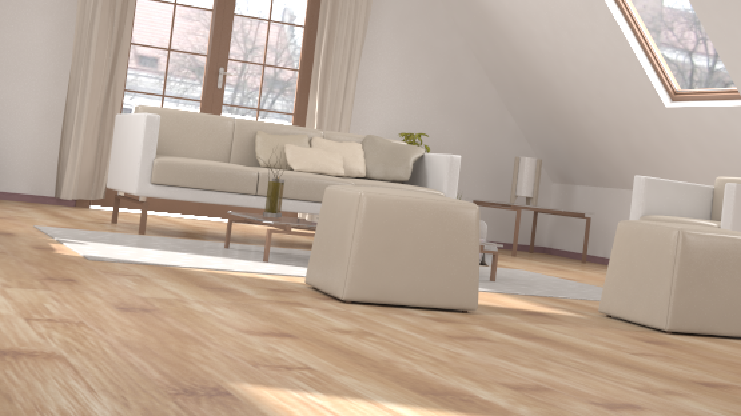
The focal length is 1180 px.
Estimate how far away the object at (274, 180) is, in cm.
566.0
